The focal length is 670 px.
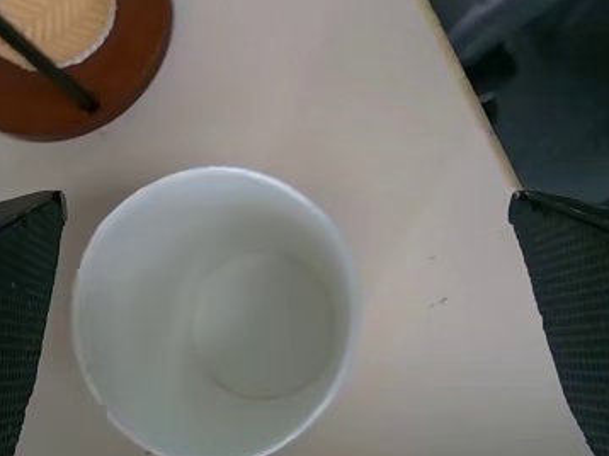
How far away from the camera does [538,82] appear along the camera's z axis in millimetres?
993

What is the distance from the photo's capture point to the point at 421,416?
0.812 ft

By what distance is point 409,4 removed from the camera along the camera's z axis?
26.9cm

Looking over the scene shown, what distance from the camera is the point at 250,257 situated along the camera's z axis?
9.98 inches

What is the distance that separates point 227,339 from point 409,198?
0.09m

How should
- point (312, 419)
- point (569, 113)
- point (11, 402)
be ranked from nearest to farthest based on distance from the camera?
1. point (11, 402)
2. point (312, 419)
3. point (569, 113)

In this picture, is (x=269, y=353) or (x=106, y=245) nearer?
(x=106, y=245)

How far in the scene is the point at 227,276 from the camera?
0.834 feet

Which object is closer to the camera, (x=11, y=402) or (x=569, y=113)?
(x=11, y=402)

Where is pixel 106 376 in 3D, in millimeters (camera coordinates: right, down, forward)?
(-51, 38, 172)

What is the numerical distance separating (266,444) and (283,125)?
5.35 inches

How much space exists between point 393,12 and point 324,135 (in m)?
0.06

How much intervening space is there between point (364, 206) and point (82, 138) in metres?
0.12

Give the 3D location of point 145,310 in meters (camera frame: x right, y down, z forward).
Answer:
(-0.049, 0.025, 0.206)

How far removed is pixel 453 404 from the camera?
24.7 cm

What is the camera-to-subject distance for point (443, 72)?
264 millimetres

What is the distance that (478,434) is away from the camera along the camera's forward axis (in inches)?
9.64

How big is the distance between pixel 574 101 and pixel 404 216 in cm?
82.0

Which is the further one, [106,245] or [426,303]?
[426,303]

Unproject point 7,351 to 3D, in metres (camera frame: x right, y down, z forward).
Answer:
(-0.035, 0.015, 0.077)

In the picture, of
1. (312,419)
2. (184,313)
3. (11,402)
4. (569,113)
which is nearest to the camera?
(11,402)

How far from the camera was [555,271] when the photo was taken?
0.324ft

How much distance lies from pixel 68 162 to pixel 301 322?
0.12 metres
